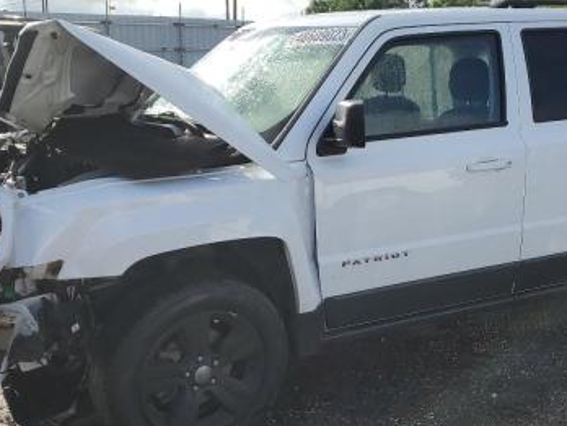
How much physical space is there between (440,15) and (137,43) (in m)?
20.0

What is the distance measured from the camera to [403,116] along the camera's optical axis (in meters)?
4.05

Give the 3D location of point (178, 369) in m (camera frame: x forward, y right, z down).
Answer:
(3.70, -0.45, 0.67)

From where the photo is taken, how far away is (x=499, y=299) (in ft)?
14.6

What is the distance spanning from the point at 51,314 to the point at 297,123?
52.5 inches

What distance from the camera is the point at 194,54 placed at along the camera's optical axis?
2451 centimetres

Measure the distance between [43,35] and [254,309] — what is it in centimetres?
148

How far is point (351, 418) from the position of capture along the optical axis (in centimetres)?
420

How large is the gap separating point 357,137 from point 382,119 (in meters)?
0.44

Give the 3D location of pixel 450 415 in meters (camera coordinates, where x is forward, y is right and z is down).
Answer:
(4.17, 0.84, 1.02)

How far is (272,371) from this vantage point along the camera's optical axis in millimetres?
3856

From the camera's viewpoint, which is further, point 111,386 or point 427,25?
point 427,25

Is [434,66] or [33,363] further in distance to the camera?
[434,66]

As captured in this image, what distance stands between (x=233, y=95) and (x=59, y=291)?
139 centimetres

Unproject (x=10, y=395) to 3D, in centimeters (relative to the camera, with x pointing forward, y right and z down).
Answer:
(374, -116, 78)

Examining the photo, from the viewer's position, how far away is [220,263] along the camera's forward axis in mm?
3855

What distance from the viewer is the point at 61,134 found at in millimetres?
3873

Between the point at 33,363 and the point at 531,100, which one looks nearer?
the point at 33,363

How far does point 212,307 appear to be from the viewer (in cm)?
366

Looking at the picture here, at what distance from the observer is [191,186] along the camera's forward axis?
11.8 ft

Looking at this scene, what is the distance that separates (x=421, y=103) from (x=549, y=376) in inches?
68.6
